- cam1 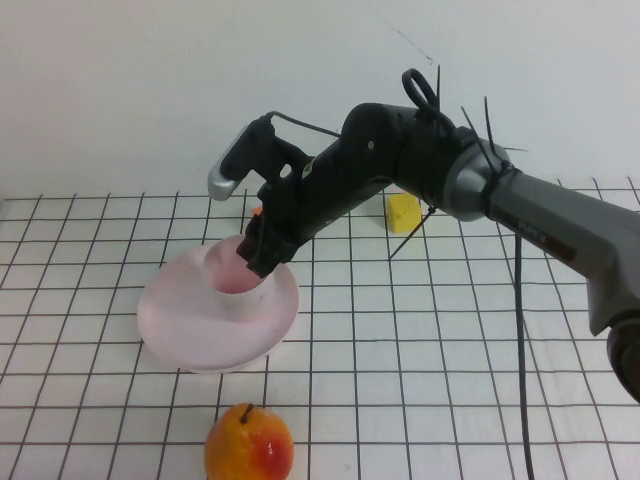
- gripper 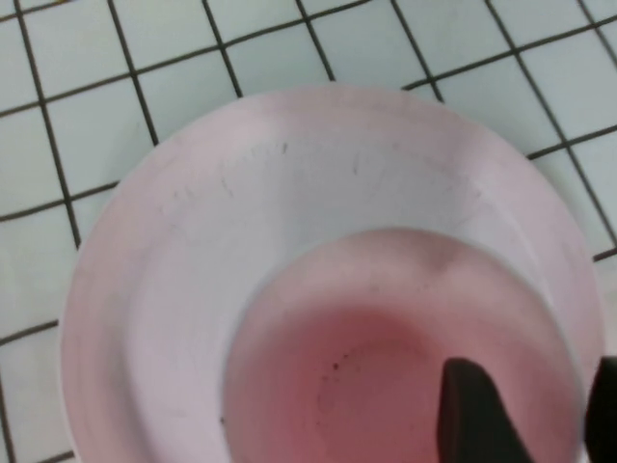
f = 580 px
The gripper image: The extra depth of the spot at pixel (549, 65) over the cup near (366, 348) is two inches.
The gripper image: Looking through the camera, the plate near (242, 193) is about ten inches away.
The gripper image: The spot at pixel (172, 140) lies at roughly ten inches from the camera.
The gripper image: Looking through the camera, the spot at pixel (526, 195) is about ten inches away.
